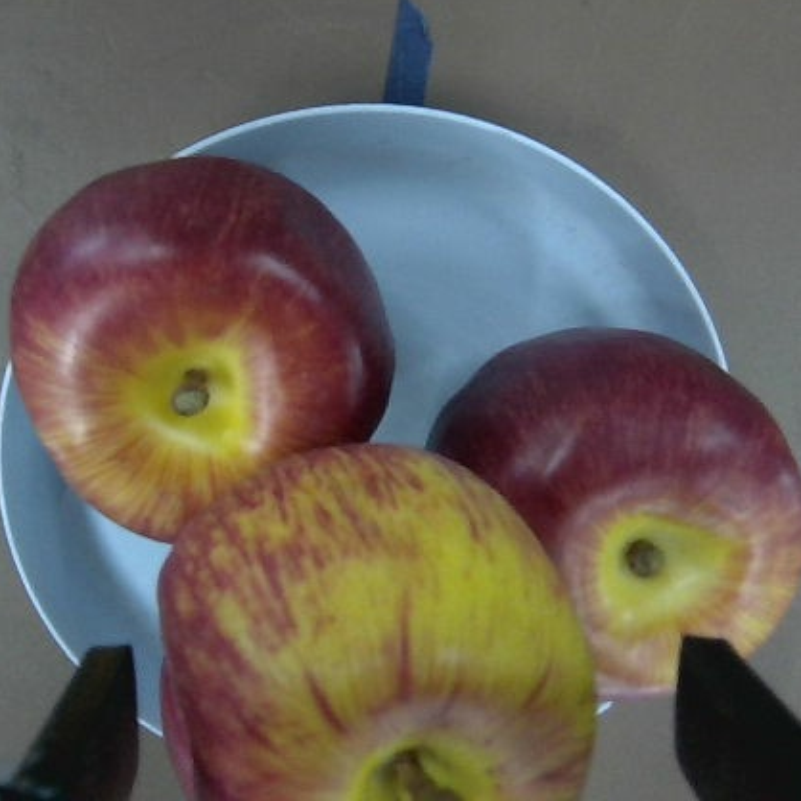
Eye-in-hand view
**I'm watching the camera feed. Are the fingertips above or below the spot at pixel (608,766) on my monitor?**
above

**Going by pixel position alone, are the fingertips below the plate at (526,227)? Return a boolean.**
true

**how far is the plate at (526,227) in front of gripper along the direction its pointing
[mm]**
62 mm

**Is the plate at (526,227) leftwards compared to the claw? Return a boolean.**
false

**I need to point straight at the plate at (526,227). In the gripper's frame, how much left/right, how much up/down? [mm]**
34 mm to the right, 81 mm up

